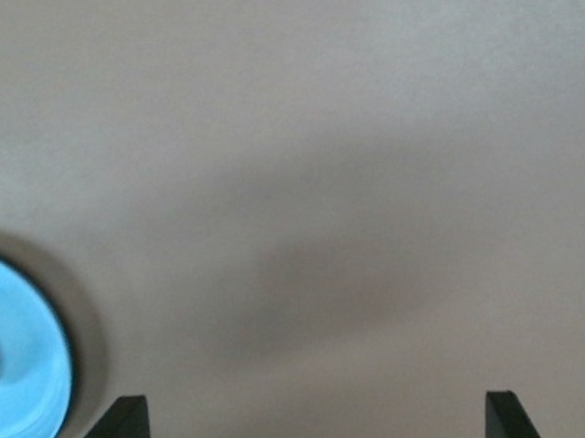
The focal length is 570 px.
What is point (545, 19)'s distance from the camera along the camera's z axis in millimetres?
365

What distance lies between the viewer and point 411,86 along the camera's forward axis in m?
0.391

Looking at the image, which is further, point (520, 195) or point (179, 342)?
point (179, 342)

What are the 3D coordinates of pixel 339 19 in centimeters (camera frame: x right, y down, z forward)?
(3.2, -13.9, 39.1)

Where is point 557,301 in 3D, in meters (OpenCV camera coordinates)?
(0.195, 0.061, 0.405)

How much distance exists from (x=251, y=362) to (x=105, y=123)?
214mm

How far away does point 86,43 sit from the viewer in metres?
0.428

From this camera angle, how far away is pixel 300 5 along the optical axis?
15.48 inches

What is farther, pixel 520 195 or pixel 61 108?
pixel 61 108

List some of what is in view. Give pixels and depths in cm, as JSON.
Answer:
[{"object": "blue plate", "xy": [24, 412], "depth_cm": 49.5}]

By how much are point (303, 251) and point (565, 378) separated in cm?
22.0

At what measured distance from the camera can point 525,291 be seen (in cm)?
40.8

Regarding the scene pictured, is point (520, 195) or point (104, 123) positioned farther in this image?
point (104, 123)

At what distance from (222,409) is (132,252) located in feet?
0.473

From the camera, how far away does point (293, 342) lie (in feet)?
1.475

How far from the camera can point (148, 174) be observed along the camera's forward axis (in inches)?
17.37

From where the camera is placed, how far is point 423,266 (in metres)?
0.418

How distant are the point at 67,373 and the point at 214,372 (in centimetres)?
11.1
